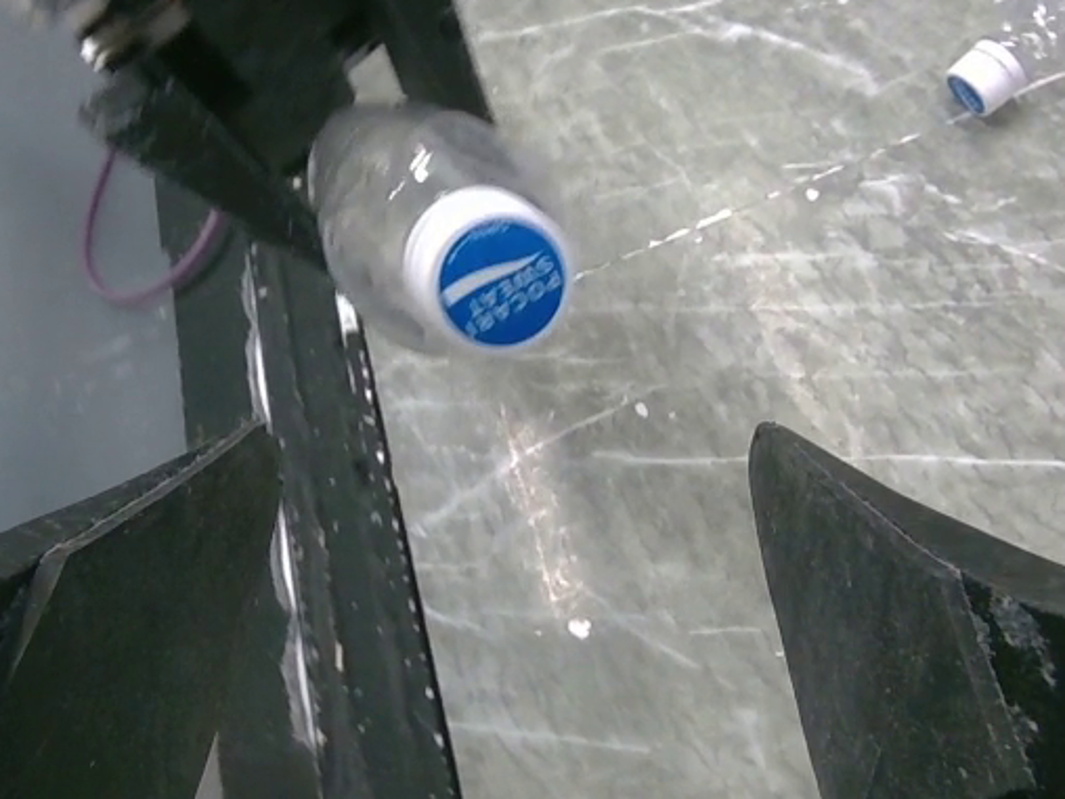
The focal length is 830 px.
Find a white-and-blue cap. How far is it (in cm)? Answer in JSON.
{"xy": [988, 76], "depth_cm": 38.9}
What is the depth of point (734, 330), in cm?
40.7
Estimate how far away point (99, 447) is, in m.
0.495
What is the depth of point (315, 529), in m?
0.430
